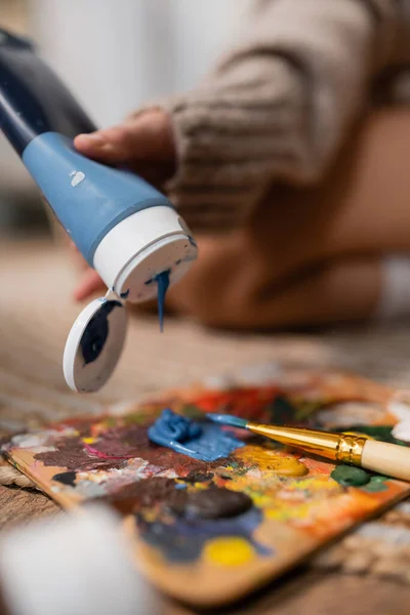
depth from camera for the yellow paint blob at (271, 460)

37.9cm

Between the point at (239, 58) and the metal ferrule, which is further from where the shot was taken?

the point at (239, 58)

What is the distance between the camera and the point at (267, 477)?

36.4cm

How far is the point at (204, 488) from me, looking through this camera?

35.3cm

